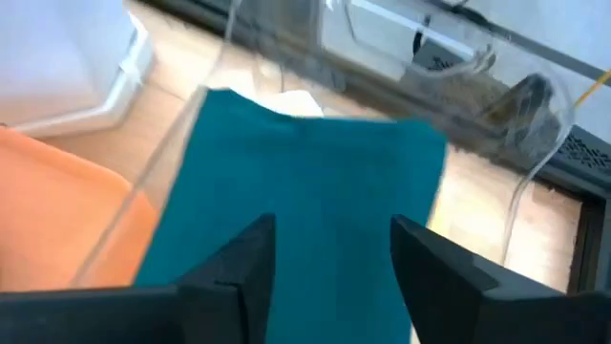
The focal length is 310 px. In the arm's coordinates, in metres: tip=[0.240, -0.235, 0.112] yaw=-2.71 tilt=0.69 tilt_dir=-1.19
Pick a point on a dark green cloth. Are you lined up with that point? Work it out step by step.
Dark green cloth: pixel (305, 210)
Where the gripper would land, going straight down: (321, 244)
Error right in the image ≈ -0.008 m
Error up in the image ≈ 0.019 m
Image right, in the arm's axes = (cos(yaw), sin(yaw)) = (cos(-2.71), sin(-2.71)) = (-0.908, -0.418)
Image up, in the arm's axes = (-sin(yaw), cos(yaw)) = (0.418, -0.908)
Move = error right × image right + error up × image up = -0.008 × (-0.908, -0.418) + 0.019 × (0.418, -0.908) = (0.015, -0.014) m
Target = tip + move = (0.240, -0.235) + (0.015, -0.014) = (0.255, -0.249) m
Length of the move = √(0.015² + (-0.014)²) = 0.021 m
Lined up (within 0.02 m)? 0.021 ≥ 0.02, so no
